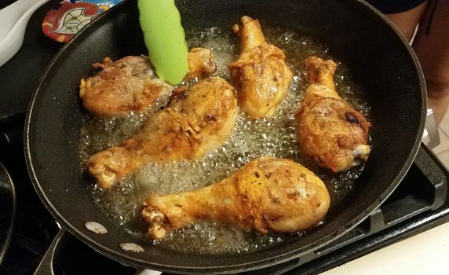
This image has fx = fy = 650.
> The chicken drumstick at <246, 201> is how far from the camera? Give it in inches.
17.7
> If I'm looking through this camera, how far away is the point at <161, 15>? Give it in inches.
20.3
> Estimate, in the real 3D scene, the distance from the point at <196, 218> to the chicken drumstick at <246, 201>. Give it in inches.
1.7
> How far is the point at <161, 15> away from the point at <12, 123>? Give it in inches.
6.1
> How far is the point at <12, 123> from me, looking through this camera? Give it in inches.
21.3
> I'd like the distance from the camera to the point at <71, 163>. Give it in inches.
19.8
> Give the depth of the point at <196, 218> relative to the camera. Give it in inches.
18.5
